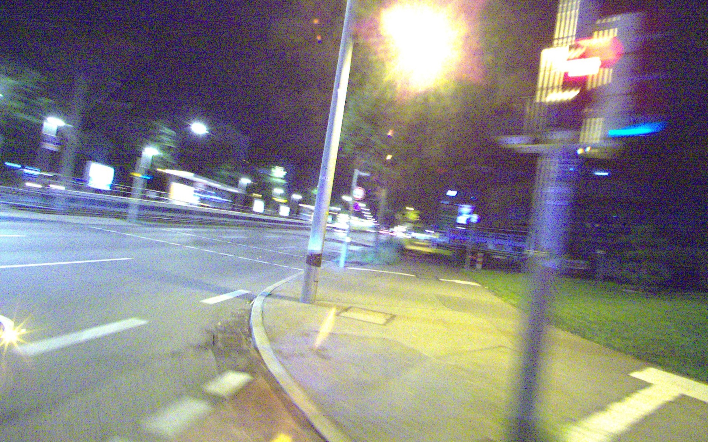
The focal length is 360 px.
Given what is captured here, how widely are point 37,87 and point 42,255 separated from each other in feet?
103

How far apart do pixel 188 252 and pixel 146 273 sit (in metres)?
4.16

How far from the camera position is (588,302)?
10.2m

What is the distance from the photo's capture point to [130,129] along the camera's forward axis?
39.9 metres

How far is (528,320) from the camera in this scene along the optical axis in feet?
25.9

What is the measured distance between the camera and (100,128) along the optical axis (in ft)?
134

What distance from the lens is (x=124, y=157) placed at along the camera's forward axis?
4363 centimetres

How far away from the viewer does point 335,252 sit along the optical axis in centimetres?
2251

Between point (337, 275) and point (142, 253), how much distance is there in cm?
565

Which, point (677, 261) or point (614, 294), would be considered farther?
point (677, 261)

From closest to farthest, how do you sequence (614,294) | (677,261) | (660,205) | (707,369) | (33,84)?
(707,369), (614,294), (33,84), (677,261), (660,205)

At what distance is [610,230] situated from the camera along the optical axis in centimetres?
4547

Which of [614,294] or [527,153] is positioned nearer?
[527,153]

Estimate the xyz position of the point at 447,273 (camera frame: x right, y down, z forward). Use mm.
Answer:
(4211, 1890, 16735)

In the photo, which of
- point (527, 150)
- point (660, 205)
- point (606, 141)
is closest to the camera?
point (606, 141)

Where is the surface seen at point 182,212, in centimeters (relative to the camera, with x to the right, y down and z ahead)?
(-1661, -167, 3493)

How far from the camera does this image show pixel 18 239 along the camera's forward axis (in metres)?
9.06

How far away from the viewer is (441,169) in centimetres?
2068

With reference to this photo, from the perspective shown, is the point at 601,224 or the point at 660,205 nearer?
the point at 601,224

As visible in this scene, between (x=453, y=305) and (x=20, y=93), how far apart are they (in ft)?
128

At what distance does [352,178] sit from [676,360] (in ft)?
43.7

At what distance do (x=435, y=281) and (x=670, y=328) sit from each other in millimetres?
6919

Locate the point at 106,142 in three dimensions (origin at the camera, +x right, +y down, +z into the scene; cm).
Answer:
(-2663, -910, 3882)
